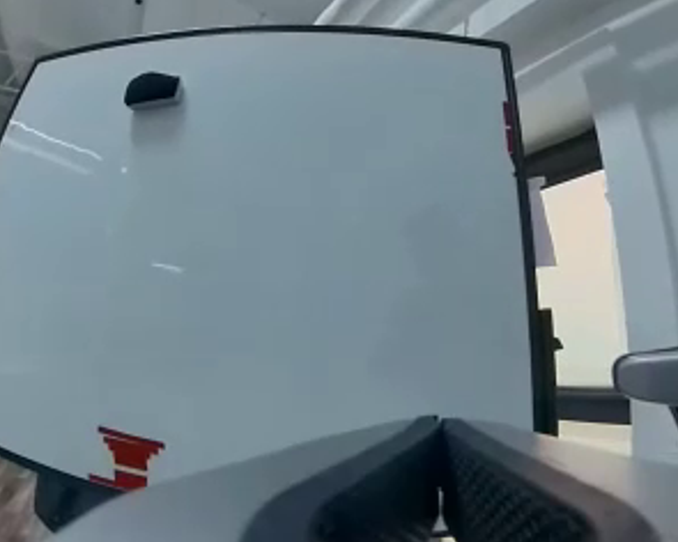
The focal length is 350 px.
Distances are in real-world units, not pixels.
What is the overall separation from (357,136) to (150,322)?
464mm

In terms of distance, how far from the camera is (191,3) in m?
2.148

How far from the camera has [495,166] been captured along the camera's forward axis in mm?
548

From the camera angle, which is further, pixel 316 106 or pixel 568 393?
pixel 568 393

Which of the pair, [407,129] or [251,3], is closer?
[407,129]

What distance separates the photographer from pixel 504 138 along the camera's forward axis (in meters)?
0.557

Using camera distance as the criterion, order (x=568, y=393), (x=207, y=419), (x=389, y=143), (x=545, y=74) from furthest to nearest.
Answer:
(x=568, y=393)
(x=545, y=74)
(x=389, y=143)
(x=207, y=419)

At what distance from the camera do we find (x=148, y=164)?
62.5cm

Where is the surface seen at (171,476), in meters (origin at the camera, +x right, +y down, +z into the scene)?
(-0.276, 0.319, 0.511)

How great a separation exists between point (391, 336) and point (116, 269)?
1.583 feet

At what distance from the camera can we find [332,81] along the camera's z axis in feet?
2.031

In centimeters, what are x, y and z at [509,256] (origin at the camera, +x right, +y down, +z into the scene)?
(27.4, -2.2, 51.5)

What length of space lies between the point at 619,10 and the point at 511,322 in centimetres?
94.4

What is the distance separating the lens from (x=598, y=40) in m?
0.628

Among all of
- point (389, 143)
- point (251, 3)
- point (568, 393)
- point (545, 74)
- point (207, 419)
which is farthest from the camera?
point (251, 3)

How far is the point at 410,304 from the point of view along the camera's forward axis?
0.522m

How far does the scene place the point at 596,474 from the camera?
0.055 metres

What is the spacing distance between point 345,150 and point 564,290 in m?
0.876

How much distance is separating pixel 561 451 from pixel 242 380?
0.515m

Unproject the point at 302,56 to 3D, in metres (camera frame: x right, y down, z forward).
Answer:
(-0.092, -0.426, 0.640)

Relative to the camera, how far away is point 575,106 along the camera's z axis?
82.0 cm

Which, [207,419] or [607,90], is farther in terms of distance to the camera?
[607,90]

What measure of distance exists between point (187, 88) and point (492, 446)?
2.582 feet
